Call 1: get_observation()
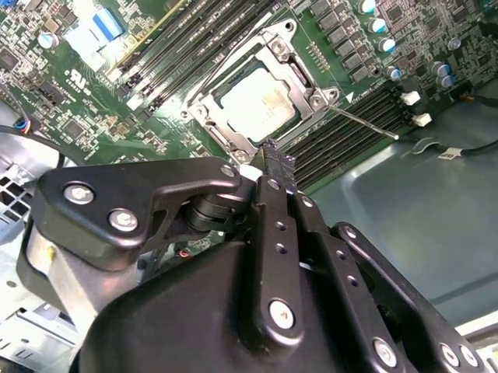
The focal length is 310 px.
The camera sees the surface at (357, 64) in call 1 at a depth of 21 centimetres.
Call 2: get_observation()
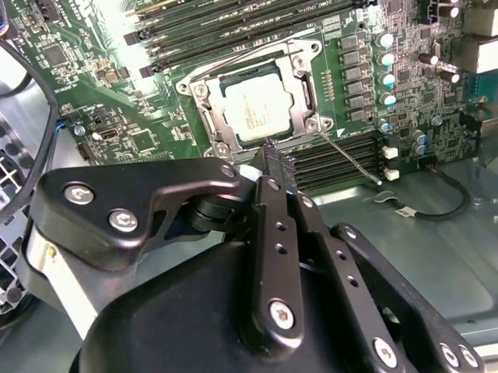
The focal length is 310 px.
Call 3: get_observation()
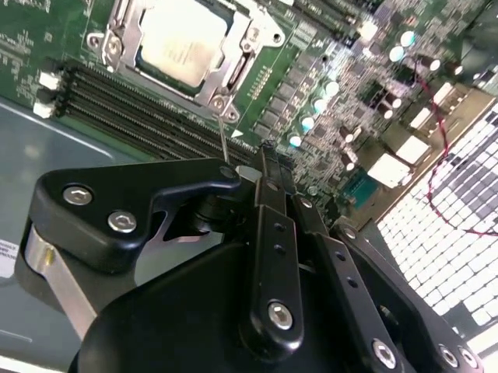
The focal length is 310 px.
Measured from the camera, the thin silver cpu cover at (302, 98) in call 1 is 22 centimetres away.
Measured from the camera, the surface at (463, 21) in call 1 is 20 centimetres away.
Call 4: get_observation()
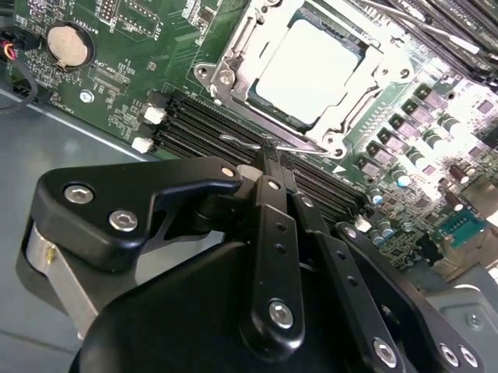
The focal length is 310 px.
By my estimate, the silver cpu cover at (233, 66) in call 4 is 16 centimetres from the camera.
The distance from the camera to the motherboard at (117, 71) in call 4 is 17 centimetres.
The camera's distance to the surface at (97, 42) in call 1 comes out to 20 centimetres.
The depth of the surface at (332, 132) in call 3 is 21 centimetres.
